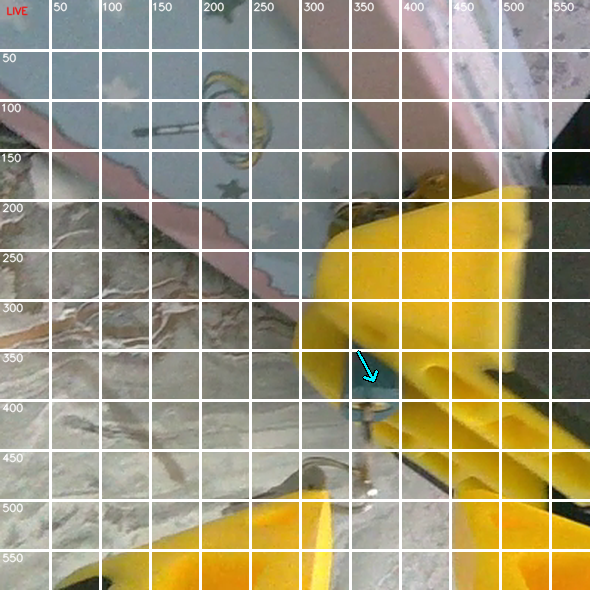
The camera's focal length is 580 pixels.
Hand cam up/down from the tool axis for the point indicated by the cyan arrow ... up
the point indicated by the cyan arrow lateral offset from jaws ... left 0.3cm
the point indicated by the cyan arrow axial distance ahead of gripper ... 2.4cm
